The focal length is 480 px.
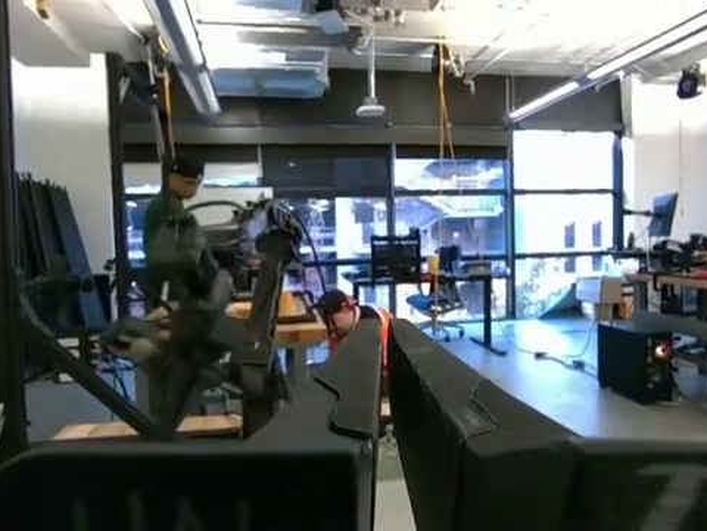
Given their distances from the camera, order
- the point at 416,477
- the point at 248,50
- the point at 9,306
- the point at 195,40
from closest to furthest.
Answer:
the point at 416,477 → the point at 9,306 → the point at 195,40 → the point at 248,50

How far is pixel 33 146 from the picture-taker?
153.32 inches

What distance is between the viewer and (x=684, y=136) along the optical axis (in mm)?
4672

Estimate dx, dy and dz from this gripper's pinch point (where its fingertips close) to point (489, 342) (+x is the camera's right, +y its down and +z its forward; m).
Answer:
(1.283, 0.716, 4.448)

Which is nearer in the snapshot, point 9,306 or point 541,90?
point 9,306

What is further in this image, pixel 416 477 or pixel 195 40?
pixel 195 40

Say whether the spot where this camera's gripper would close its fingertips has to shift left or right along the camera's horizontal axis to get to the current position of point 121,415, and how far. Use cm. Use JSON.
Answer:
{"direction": "left", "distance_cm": 35.5}

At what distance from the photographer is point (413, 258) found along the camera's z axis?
14.257 ft

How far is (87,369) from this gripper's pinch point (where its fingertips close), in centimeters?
73.4

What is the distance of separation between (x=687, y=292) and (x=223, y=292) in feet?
13.00

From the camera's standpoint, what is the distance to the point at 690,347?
3422 millimetres

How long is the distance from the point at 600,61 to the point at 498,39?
1161 millimetres

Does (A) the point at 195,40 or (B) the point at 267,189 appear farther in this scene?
(B) the point at 267,189

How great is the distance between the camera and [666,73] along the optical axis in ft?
15.58

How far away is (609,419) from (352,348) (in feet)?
10.67

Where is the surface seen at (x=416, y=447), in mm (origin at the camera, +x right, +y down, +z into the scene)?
(11, 31, 81)

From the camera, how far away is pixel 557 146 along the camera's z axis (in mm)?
5110

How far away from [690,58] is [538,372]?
3.40m

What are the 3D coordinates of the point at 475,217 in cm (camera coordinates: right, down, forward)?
(127.4, -50.3, 504.1)

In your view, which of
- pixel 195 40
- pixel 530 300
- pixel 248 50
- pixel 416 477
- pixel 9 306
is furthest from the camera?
pixel 530 300

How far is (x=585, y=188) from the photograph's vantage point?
202.14 inches

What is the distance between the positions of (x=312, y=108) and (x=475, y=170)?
1.80 metres

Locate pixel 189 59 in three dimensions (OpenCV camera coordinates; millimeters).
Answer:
(-1256, -1570, 3620)

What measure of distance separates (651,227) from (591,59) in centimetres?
192.3

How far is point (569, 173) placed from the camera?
5.12 metres

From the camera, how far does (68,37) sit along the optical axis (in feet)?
12.38

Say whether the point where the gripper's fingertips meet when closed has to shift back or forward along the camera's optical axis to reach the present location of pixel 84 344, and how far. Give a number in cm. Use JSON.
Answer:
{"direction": "forward", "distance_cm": 157.1}
